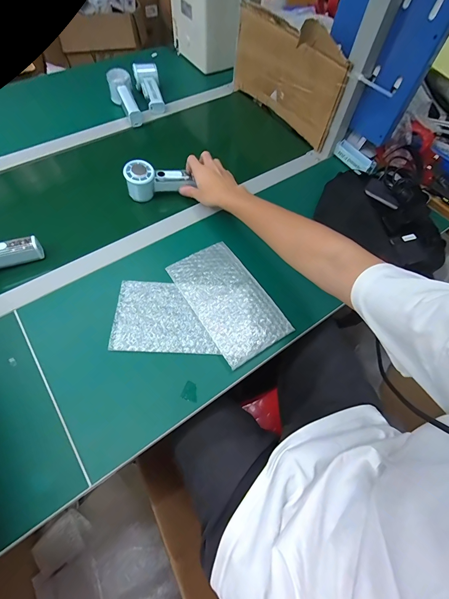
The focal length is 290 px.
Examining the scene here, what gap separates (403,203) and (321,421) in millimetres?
409

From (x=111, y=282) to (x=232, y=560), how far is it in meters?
0.473

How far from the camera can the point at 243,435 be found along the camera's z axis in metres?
0.464

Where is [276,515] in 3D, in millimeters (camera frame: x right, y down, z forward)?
(69, 289, 389)

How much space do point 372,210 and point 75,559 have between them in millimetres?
1180

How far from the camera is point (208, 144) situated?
980mm

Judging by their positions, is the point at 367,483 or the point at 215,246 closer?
the point at 367,483

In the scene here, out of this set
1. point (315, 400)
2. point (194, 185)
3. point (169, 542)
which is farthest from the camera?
point (169, 542)

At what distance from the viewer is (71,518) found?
0.863m

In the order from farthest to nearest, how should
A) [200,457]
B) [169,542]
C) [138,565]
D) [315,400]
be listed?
[138,565], [169,542], [315,400], [200,457]

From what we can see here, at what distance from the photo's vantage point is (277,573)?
332mm

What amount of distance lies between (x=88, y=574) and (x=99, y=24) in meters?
2.568

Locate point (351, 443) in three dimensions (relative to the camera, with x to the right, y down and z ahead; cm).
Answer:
(18.5, 20.9, 42.2)

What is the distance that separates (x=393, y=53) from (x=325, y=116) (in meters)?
0.149

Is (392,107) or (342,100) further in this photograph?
(342,100)

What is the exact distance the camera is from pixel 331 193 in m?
0.608

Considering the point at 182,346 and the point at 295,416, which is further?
the point at 295,416

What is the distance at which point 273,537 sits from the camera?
37.6cm

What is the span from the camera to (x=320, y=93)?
618mm

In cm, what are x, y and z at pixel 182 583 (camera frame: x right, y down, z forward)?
(-8.8, 59.4, 60.8)

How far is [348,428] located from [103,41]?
237.9cm

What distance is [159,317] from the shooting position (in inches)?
18.60

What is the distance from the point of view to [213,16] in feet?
2.390
